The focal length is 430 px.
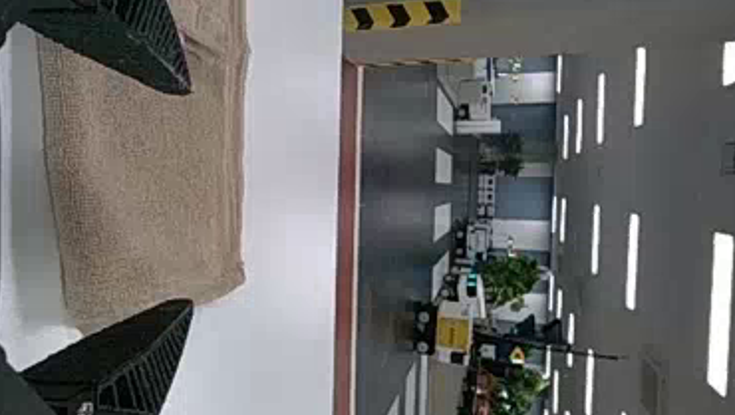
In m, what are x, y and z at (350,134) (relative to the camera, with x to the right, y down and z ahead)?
(-0.123, -0.524, 3.060)

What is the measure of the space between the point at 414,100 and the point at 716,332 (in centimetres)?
352.4

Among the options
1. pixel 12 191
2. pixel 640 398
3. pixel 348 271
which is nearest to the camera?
pixel 12 191

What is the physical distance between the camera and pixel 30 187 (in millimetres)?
218

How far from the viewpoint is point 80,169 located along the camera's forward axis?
236 millimetres

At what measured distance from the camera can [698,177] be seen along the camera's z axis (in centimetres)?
393.7

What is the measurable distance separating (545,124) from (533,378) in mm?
6787

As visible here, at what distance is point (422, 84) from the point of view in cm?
545.4

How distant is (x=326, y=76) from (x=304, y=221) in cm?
19.3

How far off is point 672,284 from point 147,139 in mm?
5369

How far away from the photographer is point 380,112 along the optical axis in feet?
12.39

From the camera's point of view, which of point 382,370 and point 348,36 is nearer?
point 348,36

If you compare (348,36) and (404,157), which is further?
(404,157)

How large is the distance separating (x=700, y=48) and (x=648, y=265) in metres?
2.52

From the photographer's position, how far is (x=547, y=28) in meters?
2.19

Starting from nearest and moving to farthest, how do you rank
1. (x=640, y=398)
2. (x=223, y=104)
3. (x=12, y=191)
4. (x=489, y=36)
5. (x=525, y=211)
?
(x=12, y=191), (x=223, y=104), (x=489, y=36), (x=640, y=398), (x=525, y=211)

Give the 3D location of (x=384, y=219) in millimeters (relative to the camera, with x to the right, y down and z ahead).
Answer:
(152, 109, 4019)

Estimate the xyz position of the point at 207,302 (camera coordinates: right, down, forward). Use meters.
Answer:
(-0.134, 0.080, 0.360)

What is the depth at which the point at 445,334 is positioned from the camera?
17.397 ft

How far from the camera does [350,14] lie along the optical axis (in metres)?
2.20

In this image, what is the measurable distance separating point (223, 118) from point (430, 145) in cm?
590.4

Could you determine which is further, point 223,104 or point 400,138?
point 400,138

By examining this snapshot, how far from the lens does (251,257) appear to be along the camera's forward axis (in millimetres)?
416
